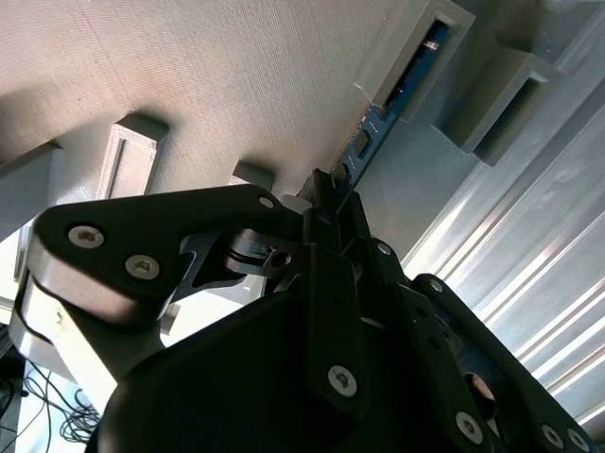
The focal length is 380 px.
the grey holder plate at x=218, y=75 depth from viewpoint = 13.8 centimetres
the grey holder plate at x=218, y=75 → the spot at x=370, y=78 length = 5.5 centimetres
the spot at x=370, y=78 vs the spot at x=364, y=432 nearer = the spot at x=364, y=432
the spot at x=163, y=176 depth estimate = 16.0 centimetres
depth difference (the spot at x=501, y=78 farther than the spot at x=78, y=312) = 4.9 centimetres
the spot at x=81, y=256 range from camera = 7.1 centimetres
